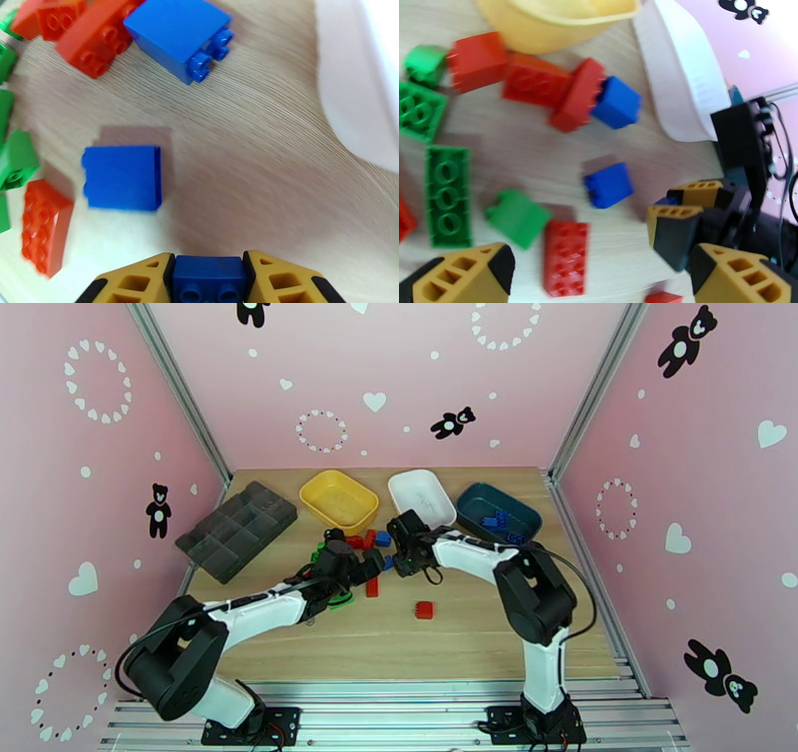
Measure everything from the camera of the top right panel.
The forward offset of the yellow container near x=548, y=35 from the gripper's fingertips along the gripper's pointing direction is 10.4 cm.
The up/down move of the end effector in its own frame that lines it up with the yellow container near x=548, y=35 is 10.3 cm up.
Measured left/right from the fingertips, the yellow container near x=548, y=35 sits 4.0 cm to the left.
